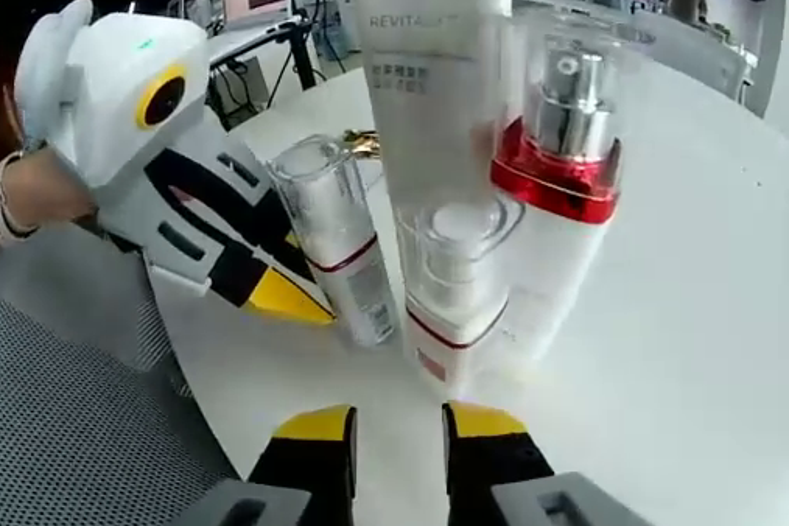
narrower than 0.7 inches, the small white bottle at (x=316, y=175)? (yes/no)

No

